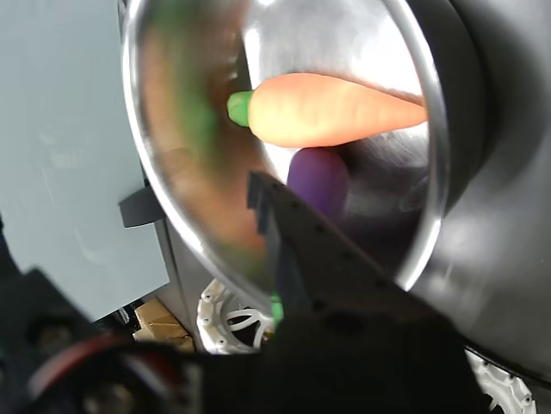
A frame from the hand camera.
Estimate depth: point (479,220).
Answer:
From the lens, point (479,220) is about 19.0 centimetres away.
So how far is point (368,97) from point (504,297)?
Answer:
The direct distance between point (368,97) and point (504,297) works out to 15.3 centimetres.
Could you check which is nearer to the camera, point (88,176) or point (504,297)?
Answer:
Comparing how far point (88,176) and point (504,297) are from the camera, the nearer is point (504,297).
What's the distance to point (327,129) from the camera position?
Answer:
The depth of point (327,129) is 20.8 centimetres.
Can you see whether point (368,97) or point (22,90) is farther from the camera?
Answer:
For point (368,97) versus point (22,90), the deeper object is point (22,90).
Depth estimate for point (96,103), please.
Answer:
The depth of point (96,103) is 42.6 centimetres.
